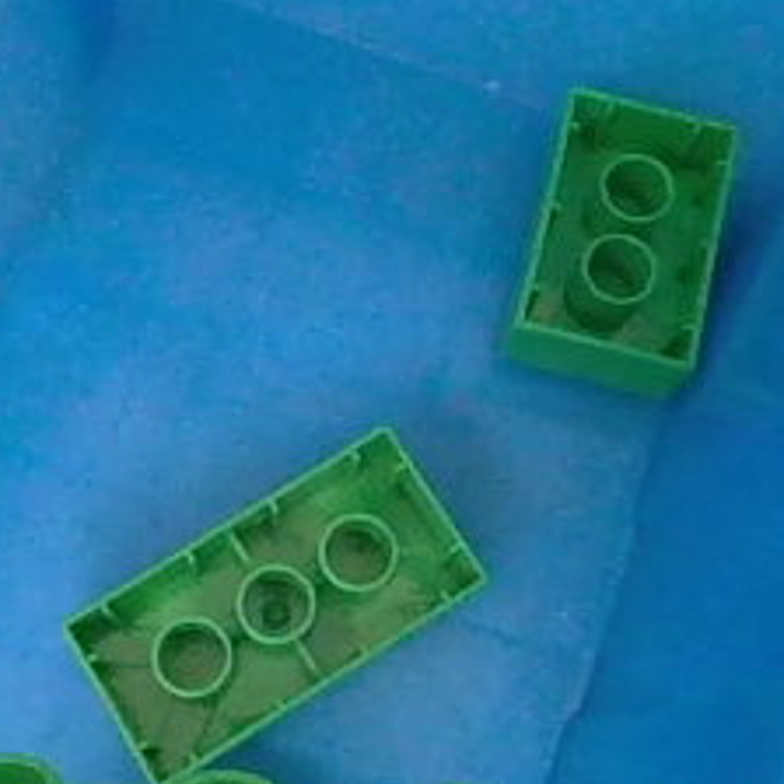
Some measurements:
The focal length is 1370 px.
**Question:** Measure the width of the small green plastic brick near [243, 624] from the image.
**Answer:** Around 32 mm across.

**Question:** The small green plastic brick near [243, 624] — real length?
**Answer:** 65 mm or so.

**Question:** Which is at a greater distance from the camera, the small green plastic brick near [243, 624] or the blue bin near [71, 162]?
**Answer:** Farther: the blue bin

